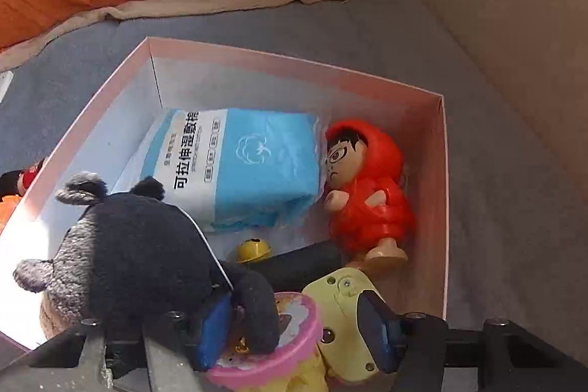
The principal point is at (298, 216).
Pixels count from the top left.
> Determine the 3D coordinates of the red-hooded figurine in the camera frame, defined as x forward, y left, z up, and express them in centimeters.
(18.4, -3.6, -0.5)
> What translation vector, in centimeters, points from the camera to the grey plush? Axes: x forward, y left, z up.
(11.8, 6.8, -2.0)
